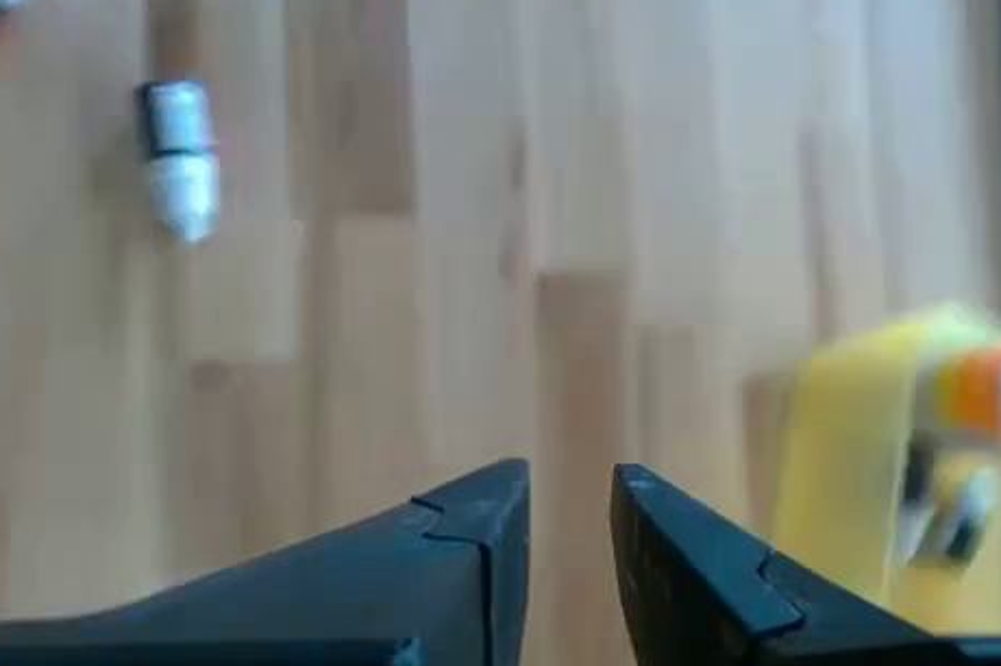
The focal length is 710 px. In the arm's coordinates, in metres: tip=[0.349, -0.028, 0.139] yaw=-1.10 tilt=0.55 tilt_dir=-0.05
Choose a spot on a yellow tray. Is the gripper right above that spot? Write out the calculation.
Yellow tray: at (847, 477)
Spot straight below the gripper: (420, 463)
Gap right in the picture ≈ 0.157 m
Gap up in the picture ≈ -0.005 m
Picture right, in the arm's axes = (cos(yaw), sin(yaw)) = (cos(-1.10), sin(-1.10)) = (0.454, -0.891)
Picture up, in the arm's axes = (-sin(yaw), cos(yaw)) = (0.891, 0.454)
Move = gap right * picture right + gap up * picture up = 0.157 * (0.454, -0.891) + (-0.005) * (0.891, 0.454) = (0.067, -0.142) m
New position = tip + move = (0.349, -0.028) + (0.067, -0.142) = (0.416, -0.170) m
Distance to move = sqrt(0.067^2 + (-0.142)^2) = 0.157 m
Lined up (within 0.02 m)? 0.157 >= 0.02, so no
